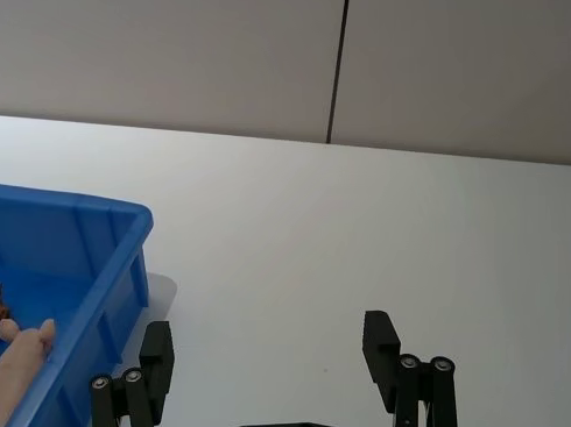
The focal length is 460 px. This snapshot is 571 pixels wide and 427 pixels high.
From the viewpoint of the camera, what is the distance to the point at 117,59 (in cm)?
48.5

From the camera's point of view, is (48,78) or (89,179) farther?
(48,78)

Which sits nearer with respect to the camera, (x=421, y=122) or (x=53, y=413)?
(x=53, y=413)

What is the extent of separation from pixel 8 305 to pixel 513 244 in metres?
0.401

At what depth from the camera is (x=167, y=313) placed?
316mm

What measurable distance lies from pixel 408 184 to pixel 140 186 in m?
0.257

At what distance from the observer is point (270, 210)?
1.350ft

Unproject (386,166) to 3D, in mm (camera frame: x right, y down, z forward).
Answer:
(101, -47, 470)

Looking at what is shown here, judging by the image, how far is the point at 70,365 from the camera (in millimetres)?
201

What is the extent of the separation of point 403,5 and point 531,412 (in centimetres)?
34.8

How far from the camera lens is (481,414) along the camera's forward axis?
11.07 inches

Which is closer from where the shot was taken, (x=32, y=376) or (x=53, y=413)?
(x=53, y=413)

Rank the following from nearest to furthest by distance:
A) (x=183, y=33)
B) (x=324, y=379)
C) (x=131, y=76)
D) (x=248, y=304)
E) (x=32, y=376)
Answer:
1. (x=32, y=376)
2. (x=324, y=379)
3. (x=248, y=304)
4. (x=183, y=33)
5. (x=131, y=76)

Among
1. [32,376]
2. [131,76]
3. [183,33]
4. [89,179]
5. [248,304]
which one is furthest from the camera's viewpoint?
[131,76]

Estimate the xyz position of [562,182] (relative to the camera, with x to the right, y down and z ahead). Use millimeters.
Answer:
(279, -32, 481)

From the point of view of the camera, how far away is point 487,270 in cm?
37.7

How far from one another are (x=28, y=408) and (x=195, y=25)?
15.28 inches

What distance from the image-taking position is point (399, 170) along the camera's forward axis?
46.7cm

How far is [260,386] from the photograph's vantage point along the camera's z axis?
0.927ft

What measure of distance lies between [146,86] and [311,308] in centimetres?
32.1

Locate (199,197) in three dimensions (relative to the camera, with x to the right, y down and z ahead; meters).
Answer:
(-0.079, -0.015, 0.418)

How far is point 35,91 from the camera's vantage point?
51.5cm

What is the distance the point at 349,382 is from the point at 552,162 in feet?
1.209
